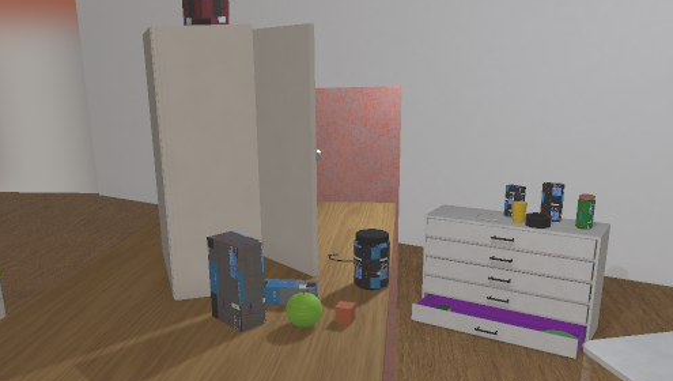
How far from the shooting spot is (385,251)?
131.0 centimetres

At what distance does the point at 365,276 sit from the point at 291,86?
45.1 centimetres

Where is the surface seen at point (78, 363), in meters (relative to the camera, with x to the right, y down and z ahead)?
(-0.448, 0.299, 0.983)

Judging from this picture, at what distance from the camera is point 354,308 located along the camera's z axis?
1.164m

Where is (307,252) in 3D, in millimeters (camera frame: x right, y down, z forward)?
(-69, 145, 1399)

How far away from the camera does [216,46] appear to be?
1.190m

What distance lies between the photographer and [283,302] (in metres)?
1.240

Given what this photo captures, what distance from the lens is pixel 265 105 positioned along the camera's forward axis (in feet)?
4.711

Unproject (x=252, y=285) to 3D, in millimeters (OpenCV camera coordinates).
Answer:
(-160, 178, 1114)

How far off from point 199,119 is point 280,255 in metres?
0.437

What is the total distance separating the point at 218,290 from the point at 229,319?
0.060 meters

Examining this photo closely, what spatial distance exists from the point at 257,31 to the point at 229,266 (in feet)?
1.957

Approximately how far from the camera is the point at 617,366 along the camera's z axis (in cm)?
178.2

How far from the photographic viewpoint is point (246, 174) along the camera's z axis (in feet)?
4.139

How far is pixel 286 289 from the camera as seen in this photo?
4.045ft

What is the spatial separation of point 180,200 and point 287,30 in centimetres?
43.9

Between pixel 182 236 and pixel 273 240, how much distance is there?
30.9 centimetres

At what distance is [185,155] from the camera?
120.9cm
